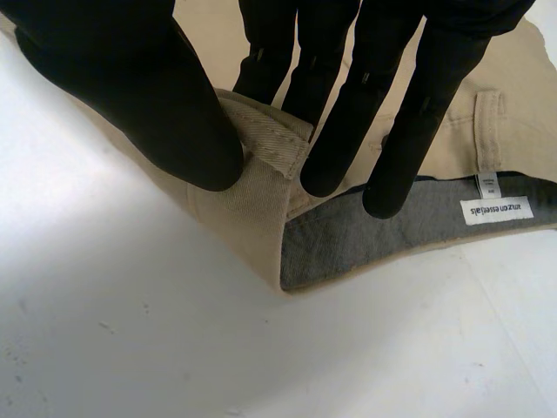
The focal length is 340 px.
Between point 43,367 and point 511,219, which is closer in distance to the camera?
point 43,367

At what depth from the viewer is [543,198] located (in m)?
0.270

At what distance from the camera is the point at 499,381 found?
9.20 inches

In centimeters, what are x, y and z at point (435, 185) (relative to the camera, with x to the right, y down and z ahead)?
(11.9, -1.6, 25.3)

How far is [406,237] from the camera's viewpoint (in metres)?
0.239

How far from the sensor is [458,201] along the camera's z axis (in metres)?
0.254

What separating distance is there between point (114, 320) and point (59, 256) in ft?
0.162

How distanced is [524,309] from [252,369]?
20.2 centimetres

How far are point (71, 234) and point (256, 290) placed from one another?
0.377ft

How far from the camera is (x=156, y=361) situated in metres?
0.196

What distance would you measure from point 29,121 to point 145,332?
5.80 inches

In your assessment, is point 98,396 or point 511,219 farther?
point 511,219

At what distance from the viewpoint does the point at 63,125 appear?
21.2cm

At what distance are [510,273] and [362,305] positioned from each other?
12.1cm

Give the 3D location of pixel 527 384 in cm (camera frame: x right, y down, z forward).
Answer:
(17.6, 12.5, 23.7)

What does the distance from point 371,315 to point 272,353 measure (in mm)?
69

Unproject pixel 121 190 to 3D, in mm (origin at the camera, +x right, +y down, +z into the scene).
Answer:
(-95, -10, 211)

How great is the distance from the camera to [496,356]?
9.33 inches

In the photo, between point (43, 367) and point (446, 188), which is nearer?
point (43, 367)

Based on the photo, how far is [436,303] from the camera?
0.236m

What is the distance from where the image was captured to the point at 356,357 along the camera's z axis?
0.219 metres
